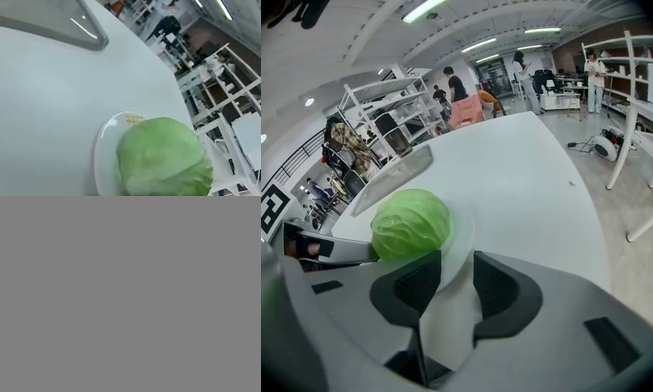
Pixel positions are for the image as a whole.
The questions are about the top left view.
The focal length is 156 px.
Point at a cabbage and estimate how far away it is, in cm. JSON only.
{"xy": [162, 160], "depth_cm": 9.9}
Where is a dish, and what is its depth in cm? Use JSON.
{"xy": [105, 162], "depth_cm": 13.0}
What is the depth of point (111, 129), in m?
0.154
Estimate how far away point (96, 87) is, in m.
0.187
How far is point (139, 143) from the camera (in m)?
0.121
